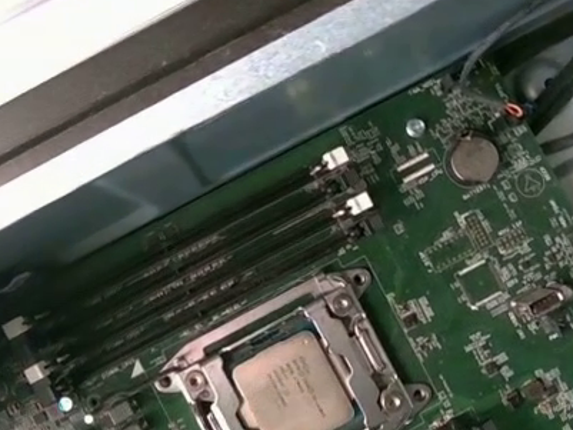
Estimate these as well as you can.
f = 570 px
Could you estimate how far the cpu at pixel [290, 385] is from the camera? Answer in a sentence. Answer: The cpu at pixel [290, 385] has a depth from the camera of 23.2 cm.
Compute the norm of the vector from the spot at [206, 312] to the spot at [252, 237]. Answer in a sentence. Answer: Going straight from the spot at [206, 312] to the spot at [252, 237] covers 3.7 cm.
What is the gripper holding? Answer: No gripper is visible in the photo, and nothing is seen being held.
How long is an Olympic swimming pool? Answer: 50 metres
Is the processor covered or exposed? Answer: It is exposed, with its metal top in plain view.
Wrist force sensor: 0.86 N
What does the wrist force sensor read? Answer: The wrist force sensor reads 0.86 N.
If you stretched a string from the case wall at pixel [220, 85] straight to the cpu at pixel [290, 385], how long would it be? Answer in a sentence. Answer: The direct distance between the case wall at pixel [220, 85] and the cpu at pixel [290, 385] works out to 16.5 cm.
Of the case wall at pixel [220, 85] and the spot at [545, 383], which has the smaller depth? Answer in a sentence. Answer: Of the case wall at pixel [220, 85] and the spot at [545, 383], the lower depth value goes to the case wall at pixel [220, 85].
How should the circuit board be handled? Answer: Ground yourself against static first and hold it by its edges, without pressing on the components.
